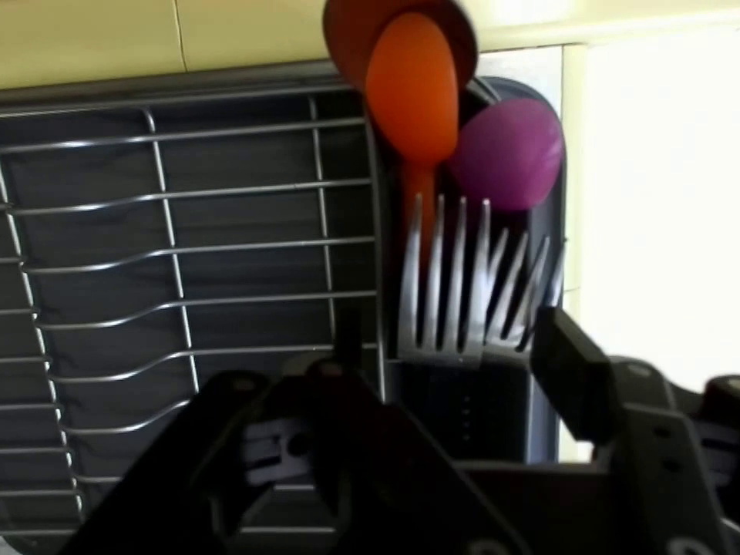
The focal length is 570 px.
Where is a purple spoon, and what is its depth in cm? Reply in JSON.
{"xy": [512, 154], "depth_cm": 16.7}
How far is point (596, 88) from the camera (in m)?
0.327
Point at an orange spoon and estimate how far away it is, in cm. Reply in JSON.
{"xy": [415, 92], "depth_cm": 16.2}
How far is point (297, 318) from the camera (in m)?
0.322
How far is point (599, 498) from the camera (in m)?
0.089
